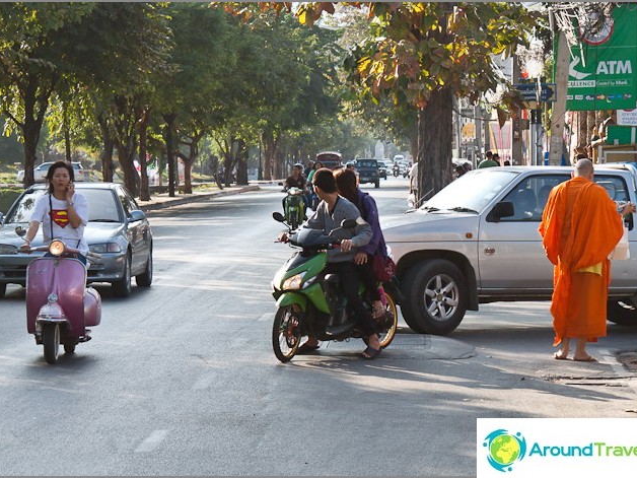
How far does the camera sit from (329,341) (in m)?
12.9

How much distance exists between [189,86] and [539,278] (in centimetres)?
3795

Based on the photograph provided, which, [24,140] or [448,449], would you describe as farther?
[24,140]

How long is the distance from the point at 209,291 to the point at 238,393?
7.75 meters

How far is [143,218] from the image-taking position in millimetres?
18414

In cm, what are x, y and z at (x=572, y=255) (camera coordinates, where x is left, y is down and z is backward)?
(-230, 15, -1186)

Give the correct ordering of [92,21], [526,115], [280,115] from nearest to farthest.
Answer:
[92,21] < [526,115] < [280,115]

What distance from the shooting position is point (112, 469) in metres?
7.10

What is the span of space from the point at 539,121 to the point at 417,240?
61.8ft

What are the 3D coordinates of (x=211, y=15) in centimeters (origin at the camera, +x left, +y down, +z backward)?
(417, -869, -5096)

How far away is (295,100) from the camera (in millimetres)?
72741

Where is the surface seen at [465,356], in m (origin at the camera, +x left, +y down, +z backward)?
(-1.34, 1.08, -11.98)

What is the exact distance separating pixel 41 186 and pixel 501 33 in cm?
693

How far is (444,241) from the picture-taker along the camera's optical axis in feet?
44.2

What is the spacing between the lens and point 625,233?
44.3 ft

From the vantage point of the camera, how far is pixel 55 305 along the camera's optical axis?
11.2 metres

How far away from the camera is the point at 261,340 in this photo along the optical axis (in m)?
12.8

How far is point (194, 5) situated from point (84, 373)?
4114cm

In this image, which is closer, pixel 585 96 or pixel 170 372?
pixel 170 372

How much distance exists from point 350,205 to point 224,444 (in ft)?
13.5

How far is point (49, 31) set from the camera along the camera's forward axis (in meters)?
37.0

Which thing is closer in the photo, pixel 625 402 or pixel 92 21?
pixel 625 402

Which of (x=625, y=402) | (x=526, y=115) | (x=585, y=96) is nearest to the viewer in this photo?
(x=625, y=402)
